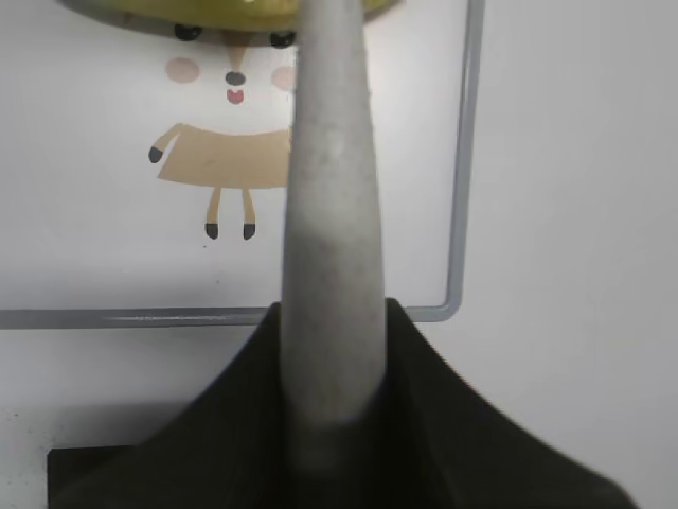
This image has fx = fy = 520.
The depth at the white handle at (328, 191) is 8.8 cm.
The depth at the surface at (588, 294) is 26.2 cm.
The depth at the surface at (178, 331) is 23.6 cm.
